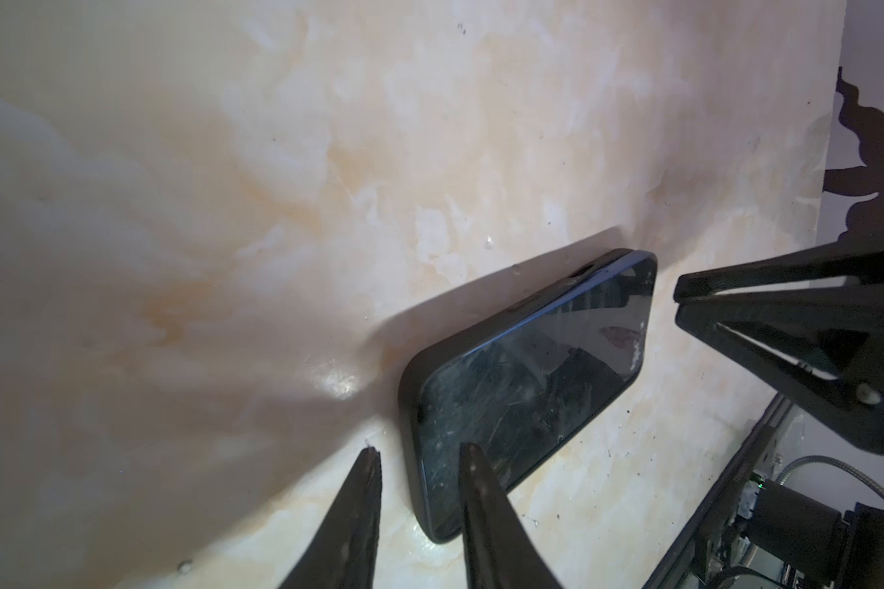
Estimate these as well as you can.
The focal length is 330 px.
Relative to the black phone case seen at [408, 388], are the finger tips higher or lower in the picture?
lower
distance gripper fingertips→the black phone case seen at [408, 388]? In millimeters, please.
21
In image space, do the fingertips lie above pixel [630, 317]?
no
